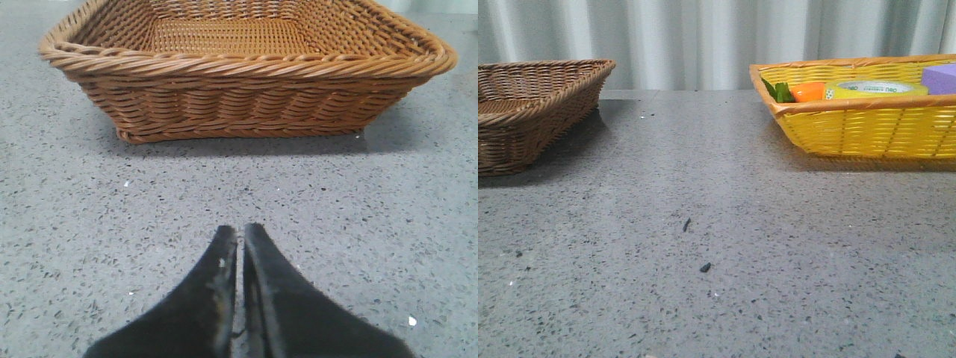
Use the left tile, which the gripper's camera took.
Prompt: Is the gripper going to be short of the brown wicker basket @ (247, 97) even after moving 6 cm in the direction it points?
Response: yes

